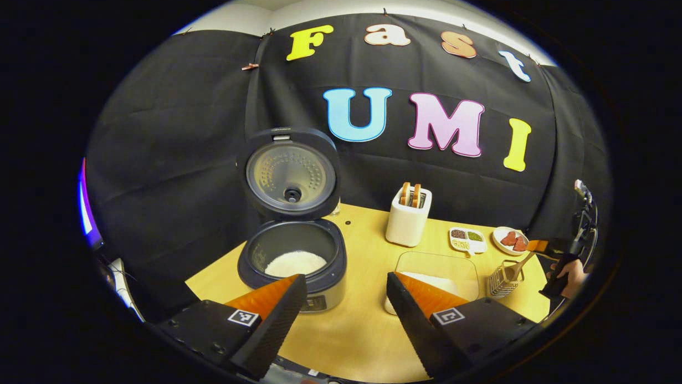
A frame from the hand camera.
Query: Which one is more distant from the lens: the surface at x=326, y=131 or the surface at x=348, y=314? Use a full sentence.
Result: In this photo, of the surface at x=326, y=131 and the surface at x=348, y=314, the more distant one is the surface at x=326, y=131.
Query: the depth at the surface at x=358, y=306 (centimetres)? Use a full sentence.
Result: The camera sees the surface at x=358, y=306 at a depth of 33.4 cm.
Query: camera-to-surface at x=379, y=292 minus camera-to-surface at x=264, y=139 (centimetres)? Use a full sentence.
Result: Seen from the camera, the surface at x=379, y=292 lies further off than the surface at x=264, y=139 by about 6.9 cm.
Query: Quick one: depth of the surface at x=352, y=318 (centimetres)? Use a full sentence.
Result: The z-distance from the camera to the surface at x=352, y=318 is 29.8 cm.
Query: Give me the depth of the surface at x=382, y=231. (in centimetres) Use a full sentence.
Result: The camera is separated from the surface at x=382, y=231 by 64.8 cm.
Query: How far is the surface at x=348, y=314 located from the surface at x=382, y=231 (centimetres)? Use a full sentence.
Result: The distance separating the surface at x=348, y=314 and the surface at x=382, y=231 is roughly 39.4 cm.
